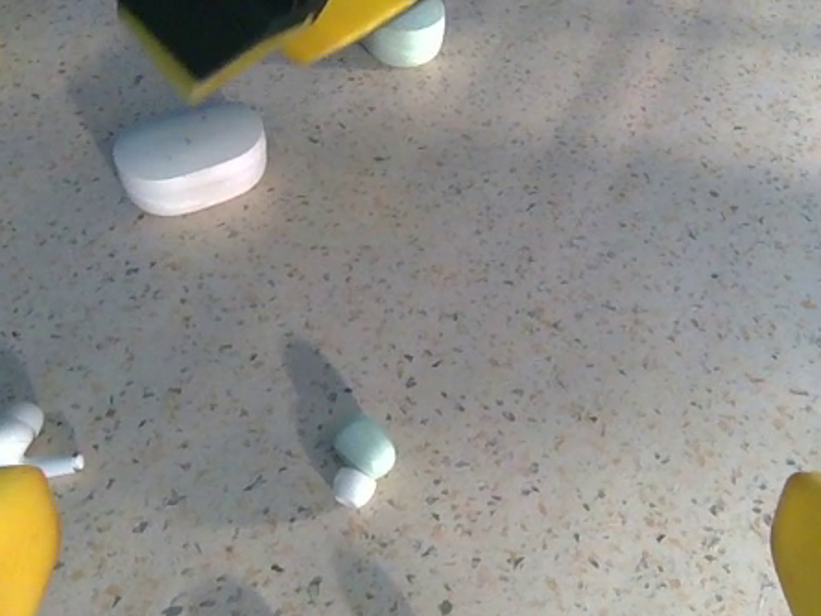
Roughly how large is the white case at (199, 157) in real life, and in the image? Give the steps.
True size ≈ 5.7 cm
Endpoints: (119, 178), (266, 141)
Size in the image = √((266 - 119)² + (178 - 141)²) = 152 px
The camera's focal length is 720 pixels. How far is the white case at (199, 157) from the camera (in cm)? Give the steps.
Depth = focal length × true size / size in the image = 720 × 5.7 / 152 = 27.0 cm
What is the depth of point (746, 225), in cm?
29.4
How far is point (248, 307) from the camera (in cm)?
26.1
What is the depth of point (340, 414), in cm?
23.4
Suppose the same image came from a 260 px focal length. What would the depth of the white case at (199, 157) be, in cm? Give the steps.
Depth = focal length × true size / size in the image = 260 × 5.7 / 152 = 9.8 cm
